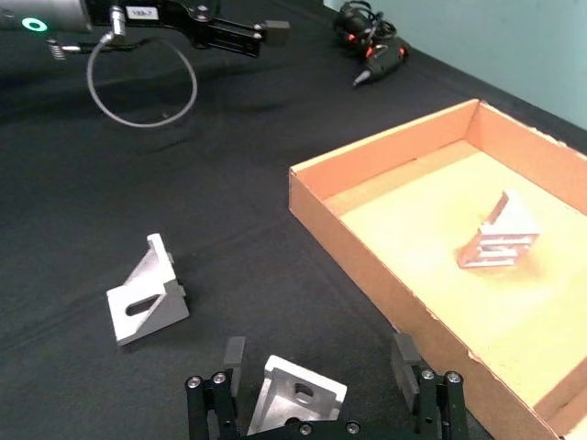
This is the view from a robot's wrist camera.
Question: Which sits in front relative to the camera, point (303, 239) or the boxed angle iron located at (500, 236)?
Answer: the boxed angle iron located at (500, 236)

